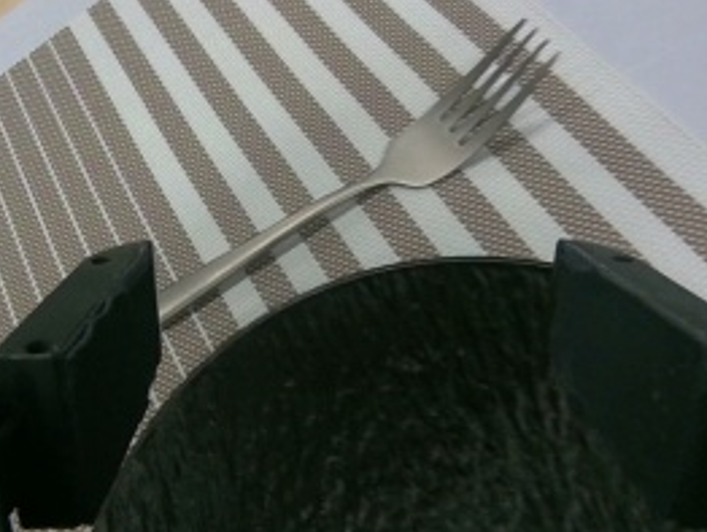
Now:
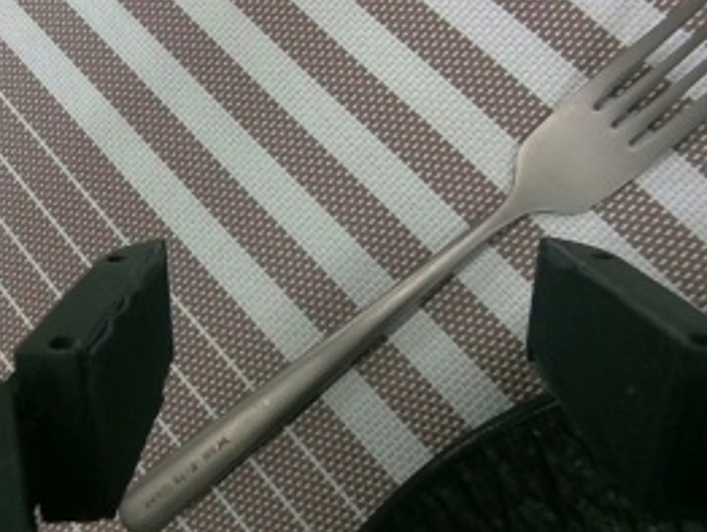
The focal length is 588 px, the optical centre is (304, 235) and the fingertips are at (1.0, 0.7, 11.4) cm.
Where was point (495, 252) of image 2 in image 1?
[360, 209]
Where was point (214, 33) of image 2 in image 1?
[216, 59]
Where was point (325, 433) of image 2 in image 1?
[219, 320]
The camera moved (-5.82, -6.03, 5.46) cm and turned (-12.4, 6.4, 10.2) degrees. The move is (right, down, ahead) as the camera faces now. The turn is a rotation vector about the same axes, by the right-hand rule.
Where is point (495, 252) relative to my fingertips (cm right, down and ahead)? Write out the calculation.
In image 1: (360, 209)
Lens distortion: small
Without the rotation = (360, 209) rotated by (12.4, -6.4, -10.2) degrees = (278, 75)
Disparity in x = 278 - 495 = -217 px
Pixels from centre = 278 - 304 = -26 px
Depth = (focal length · move right - pixels from centre · move ahead) / disparity = (588 · (-5.82) - (-26) · 5.46) / (-217) = (-3422.16 - (-141.96)) / (-217) = -3280.2 / (-217) = 15.1 cm
Right of the camera = (x - centre x) · depth / focal length = (495 - 304) · 15.1 / 588 = 4.9 cm
Down from the camera = (y - centre y) · depth / focal length = (252 - 235) · 15.1 / 588 = 0.4 cm
Offset = (right, down, depth) - fingertips = (4.9, 0.4, 15.1) - (1.0, 0.7, 11.4) = (3.9, -0.3, 3.7) cm
Would the fingertips close on that exact spot? no
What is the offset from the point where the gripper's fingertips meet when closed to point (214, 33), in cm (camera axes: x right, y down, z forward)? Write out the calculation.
In image 1: (216, 59)
Lens distortion: small
Without the rotation = (216, 59) rotated by (12.4, -6.4, -10.2) degrees = (90, -71)
Disparity in x = 90 - 214 = -124 px
Pixels from centre = 90 - 304 = -214 px
Depth = (focal length · move right - pixels from centre · move ahead) / disparity = (588 · (-5.82) - (-214) · 5.46) / (-124) = (-3422.16 - (-1168.44)) / (-124) = -2253.72 / (-124) = 18.2 cm
Right of the camera = (x - centre x) · depth / focal length = (214 - 304) · 18.2 / 588 = -2.8 cm
Down from the camera = (y - centre y) · depth / focal length = (33 - 235) · 18.2 / 588 = -6.3 cm
Offset = (right, down, depth) - fingertips = (-2.8, -6.3, 18.2) - (1.0, 0.7, 11.4) = (-3.8, -7.0, 6.8) cm
Would the fingertips close on that exact spot? no
